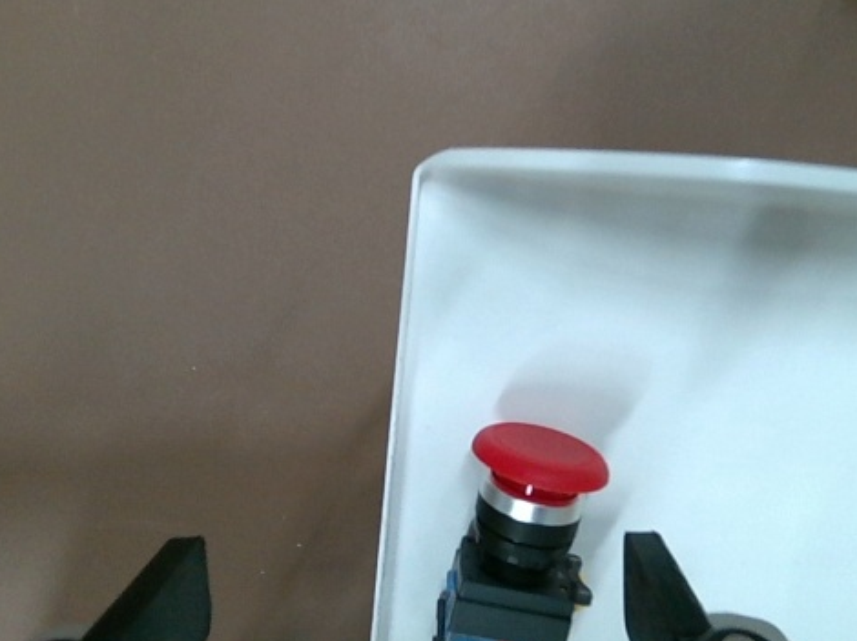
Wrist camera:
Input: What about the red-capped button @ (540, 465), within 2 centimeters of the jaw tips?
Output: No
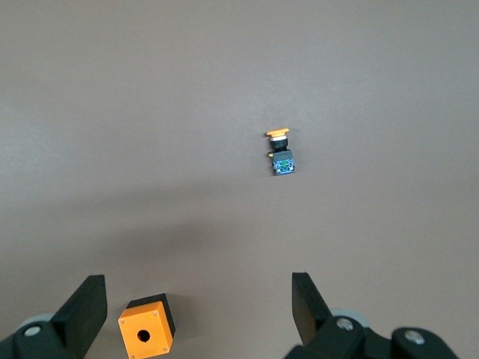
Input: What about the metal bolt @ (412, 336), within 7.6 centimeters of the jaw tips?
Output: No
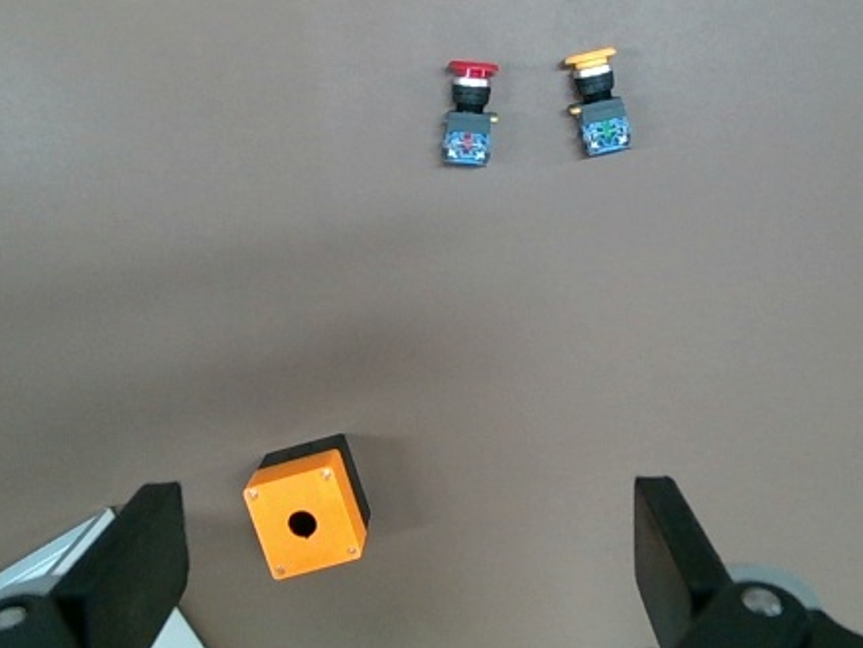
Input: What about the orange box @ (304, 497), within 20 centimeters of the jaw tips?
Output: No
